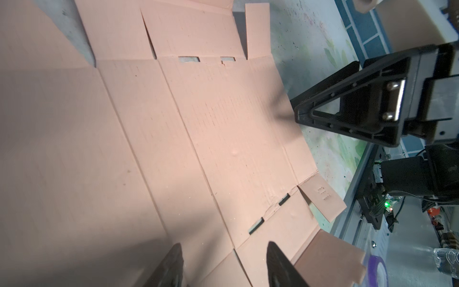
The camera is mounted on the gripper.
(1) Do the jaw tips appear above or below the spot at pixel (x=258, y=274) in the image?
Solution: above
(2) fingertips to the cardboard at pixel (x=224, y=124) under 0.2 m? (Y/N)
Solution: Y
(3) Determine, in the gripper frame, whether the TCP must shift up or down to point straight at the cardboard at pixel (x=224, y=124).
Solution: up
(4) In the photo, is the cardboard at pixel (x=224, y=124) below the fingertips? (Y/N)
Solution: N
